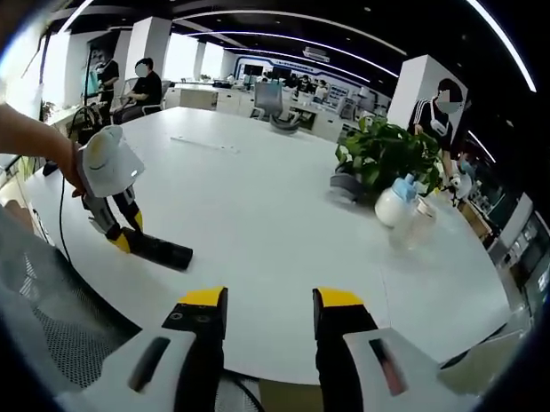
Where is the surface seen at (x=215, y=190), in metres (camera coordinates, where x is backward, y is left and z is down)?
(-0.432, 0.142, -0.037)

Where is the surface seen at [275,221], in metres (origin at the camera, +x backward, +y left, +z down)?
(-0.396, 0.000, 0.033)

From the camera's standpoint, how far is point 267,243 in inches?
13.45

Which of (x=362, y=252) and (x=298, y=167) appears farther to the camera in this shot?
(x=298, y=167)

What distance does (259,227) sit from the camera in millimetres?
370

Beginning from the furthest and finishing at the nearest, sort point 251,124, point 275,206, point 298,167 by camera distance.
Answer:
point 251,124 > point 298,167 > point 275,206

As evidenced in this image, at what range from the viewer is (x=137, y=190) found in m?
0.36

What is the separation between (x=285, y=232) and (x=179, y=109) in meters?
1.24

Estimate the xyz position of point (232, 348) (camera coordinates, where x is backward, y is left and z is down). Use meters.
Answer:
(-0.181, 0.052, 0.179)

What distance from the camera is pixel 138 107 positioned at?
168.5cm

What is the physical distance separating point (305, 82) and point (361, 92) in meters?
1.71

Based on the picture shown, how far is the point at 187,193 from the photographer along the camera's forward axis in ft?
1.32

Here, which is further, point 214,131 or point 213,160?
point 214,131

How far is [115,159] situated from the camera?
0.14m

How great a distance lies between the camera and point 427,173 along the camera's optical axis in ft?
1.51

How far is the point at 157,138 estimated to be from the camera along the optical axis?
61.7cm

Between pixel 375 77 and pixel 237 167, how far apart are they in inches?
234.88

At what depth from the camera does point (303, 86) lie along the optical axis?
170.55 inches

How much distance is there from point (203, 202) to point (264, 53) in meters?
6.19

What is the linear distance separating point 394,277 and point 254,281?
305 mm

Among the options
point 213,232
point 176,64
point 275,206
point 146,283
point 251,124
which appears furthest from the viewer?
point 176,64

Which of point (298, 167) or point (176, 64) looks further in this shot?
point (176, 64)

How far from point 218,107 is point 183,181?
105.27 inches
